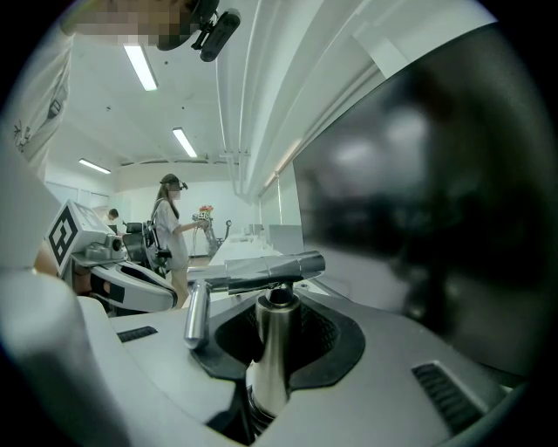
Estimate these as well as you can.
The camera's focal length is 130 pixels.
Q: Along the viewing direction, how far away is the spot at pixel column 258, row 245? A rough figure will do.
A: Approximately 154 cm
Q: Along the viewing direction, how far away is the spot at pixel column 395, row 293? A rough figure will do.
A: Approximately 13 cm
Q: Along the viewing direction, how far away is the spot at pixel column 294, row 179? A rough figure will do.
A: Approximately 142 cm
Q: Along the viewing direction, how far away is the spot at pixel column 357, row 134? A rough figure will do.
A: Approximately 16 cm
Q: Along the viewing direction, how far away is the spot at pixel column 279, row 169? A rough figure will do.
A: Approximately 179 cm
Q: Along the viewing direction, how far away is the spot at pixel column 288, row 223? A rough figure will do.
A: Approximately 175 cm
